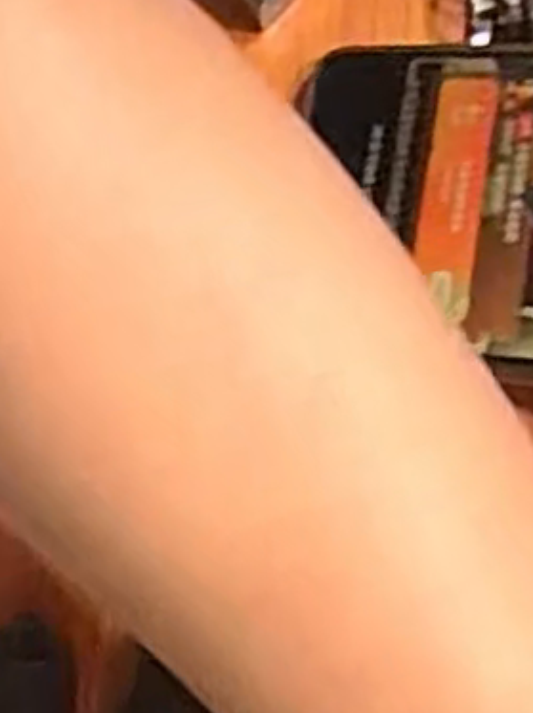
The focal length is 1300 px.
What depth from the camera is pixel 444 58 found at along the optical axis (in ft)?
0.995

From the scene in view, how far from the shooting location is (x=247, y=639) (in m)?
0.166

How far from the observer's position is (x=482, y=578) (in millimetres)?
166

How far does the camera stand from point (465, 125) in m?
0.297

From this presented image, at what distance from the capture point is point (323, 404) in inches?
6.35

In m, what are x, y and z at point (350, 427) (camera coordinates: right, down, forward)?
(0.010, 0.008, 0.162)

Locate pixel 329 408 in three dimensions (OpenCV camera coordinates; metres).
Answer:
(0.008, 0.006, 0.161)

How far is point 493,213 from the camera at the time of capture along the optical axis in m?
0.289

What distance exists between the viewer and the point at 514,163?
29.0cm

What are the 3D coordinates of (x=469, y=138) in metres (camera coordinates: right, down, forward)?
(0.047, -0.051, 0.296)

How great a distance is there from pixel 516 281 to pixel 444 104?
1.89 inches

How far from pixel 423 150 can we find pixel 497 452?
146 millimetres

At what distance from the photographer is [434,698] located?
16.2 centimetres

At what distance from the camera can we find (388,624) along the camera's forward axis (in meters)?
0.161
